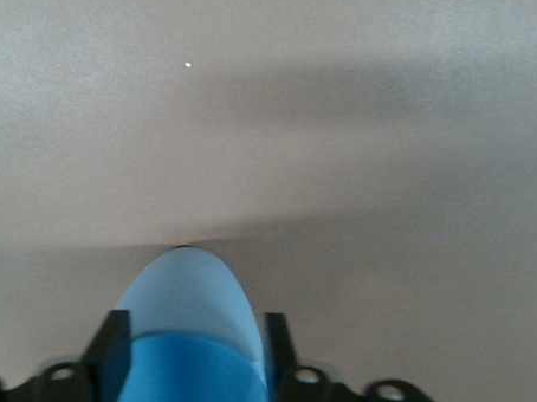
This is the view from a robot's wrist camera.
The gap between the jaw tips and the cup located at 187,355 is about 0.006 metres.
